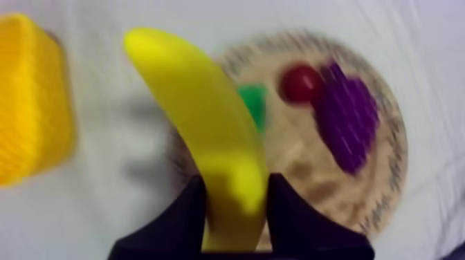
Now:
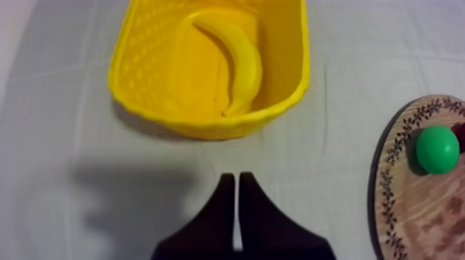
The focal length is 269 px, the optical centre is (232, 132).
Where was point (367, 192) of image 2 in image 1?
[167, 180]
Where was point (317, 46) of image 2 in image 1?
[97, 48]
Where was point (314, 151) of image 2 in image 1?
[109, 154]
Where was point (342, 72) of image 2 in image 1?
[122, 65]
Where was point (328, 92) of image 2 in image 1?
[110, 93]
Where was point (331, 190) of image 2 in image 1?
[131, 185]
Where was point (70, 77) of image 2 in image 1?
out of view
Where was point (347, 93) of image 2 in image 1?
[128, 87]
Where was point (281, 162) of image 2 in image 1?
[88, 170]
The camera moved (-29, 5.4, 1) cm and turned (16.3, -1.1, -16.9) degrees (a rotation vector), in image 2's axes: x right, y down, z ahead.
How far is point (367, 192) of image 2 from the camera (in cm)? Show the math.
In image 1: (167, 180)
Lens distortion: too large to triangulate
Depth ≈ 31.5 cm
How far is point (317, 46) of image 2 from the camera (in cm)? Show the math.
In image 1: (97, 48)
Lens distortion: too large to triangulate
Depth ≈ 36.9 cm
